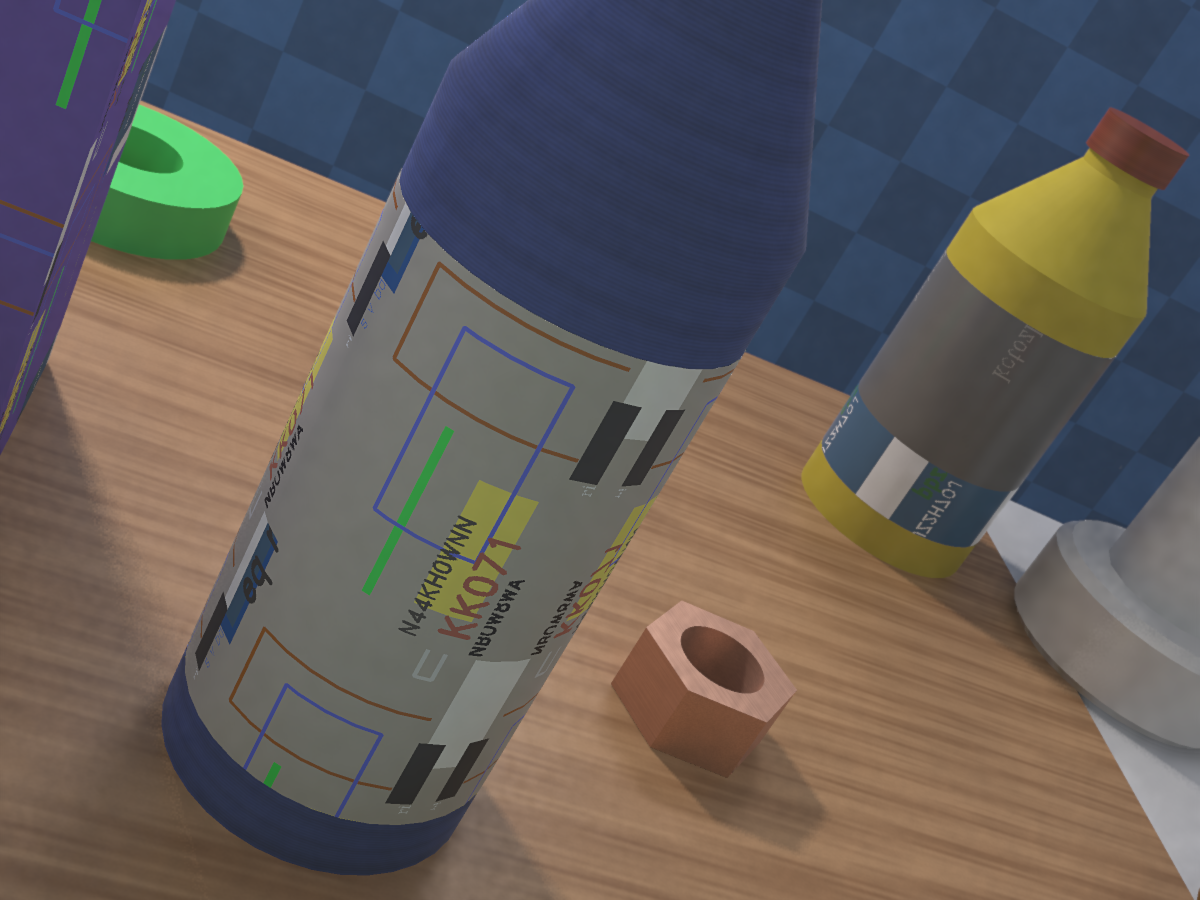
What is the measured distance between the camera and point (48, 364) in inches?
15.07

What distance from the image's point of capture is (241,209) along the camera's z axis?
513 millimetres

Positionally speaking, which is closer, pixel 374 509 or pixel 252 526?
pixel 374 509

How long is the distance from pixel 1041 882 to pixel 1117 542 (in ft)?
0.554

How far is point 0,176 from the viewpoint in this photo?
27.1 centimetres

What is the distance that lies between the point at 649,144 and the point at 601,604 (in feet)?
0.696

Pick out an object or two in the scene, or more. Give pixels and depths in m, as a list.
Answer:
- nut (694, 702): 0.362 m

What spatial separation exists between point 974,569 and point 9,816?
38.4 centimetres

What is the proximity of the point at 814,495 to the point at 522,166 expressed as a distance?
33.2cm

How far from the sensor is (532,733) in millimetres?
352

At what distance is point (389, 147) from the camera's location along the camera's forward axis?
0.852 m

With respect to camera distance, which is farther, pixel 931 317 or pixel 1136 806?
pixel 931 317

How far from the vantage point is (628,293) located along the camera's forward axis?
227 millimetres

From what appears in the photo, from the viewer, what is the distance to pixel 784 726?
1.332 feet

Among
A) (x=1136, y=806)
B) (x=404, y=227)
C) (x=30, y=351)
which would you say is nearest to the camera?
(x=404, y=227)

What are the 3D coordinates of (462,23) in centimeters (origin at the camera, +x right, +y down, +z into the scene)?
(-7.6, -23.7, 81.8)

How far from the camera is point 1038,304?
478 millimetres

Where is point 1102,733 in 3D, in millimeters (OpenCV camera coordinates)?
(170, 96, 497)
